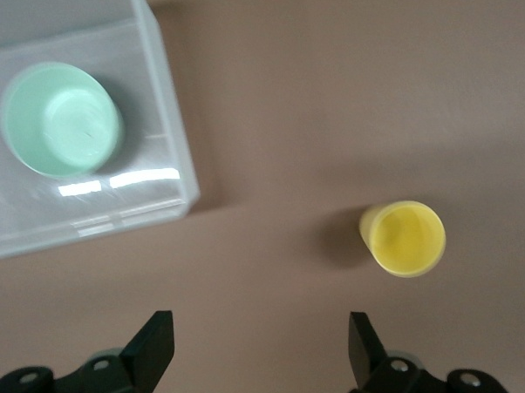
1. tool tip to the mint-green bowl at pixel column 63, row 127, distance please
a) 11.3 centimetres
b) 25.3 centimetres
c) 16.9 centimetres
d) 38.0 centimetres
d
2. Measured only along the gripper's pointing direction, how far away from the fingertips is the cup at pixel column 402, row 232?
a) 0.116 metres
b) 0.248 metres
b
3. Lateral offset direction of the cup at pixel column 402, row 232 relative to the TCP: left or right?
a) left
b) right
b
